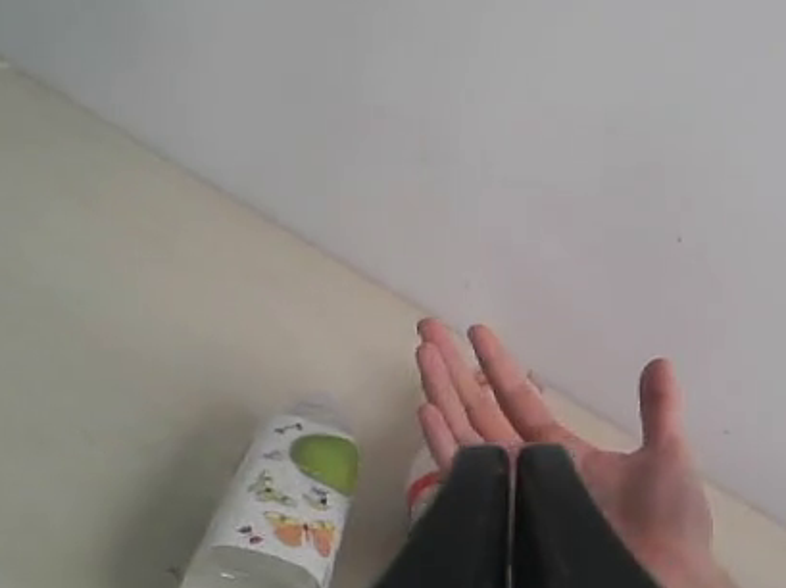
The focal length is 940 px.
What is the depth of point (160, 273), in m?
0.737
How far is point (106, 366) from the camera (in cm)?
60.8
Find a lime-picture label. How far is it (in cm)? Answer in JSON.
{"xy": [273, 539], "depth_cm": 42.7}
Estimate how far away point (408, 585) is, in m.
0.083
